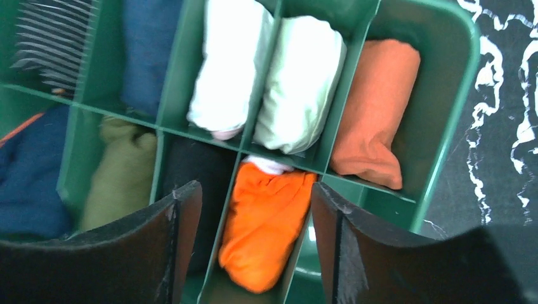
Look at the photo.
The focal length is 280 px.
What's the straight-line gap from fingertip to the cloth near (363,158)? Report lengths in cm.
Answer: 8.6
What's the spacing between the jaw tips and the green divided bin near (428,23)? Report lengths in cm.
Answer: 14.9
